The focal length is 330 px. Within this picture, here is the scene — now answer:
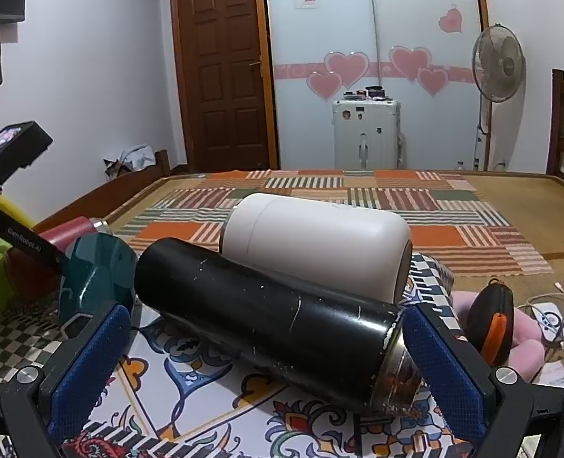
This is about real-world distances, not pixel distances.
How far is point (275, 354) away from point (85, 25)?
2.20m

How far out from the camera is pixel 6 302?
0.24 metres

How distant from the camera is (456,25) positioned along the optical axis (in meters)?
1.63

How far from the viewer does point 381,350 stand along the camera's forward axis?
0.452ft

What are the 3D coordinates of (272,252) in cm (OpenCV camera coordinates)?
(-0.6, 1.7, 22.9)

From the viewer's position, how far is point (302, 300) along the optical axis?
16.9 cm

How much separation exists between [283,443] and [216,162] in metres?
2.91

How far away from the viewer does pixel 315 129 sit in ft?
6.90

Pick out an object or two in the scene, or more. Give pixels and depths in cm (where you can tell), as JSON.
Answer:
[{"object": "wooden door", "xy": [224, 67], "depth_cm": 253.1}, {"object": "black flask", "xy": [269, 320], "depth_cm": 16.8}, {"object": "white flask", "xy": [317, 241], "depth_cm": 21.4}, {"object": "teal mug", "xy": [95, 278], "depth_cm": 20.6}, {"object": "striped bed", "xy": [356, 198]}, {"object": "fan", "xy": [498, 67], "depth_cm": 126.9}]

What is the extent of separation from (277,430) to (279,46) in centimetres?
218.0

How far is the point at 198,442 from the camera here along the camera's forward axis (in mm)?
146

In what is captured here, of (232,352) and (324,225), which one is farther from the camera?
(324,225)

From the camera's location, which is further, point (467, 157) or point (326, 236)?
point (467, 157)

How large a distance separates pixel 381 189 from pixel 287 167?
121.3 centimetres

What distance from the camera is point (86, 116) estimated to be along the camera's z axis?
161.8 centimetres

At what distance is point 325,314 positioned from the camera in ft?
0.52

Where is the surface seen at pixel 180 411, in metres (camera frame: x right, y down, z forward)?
(-0.059, 0.110, 0.167)

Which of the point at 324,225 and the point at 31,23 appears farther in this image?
the point at 31,23
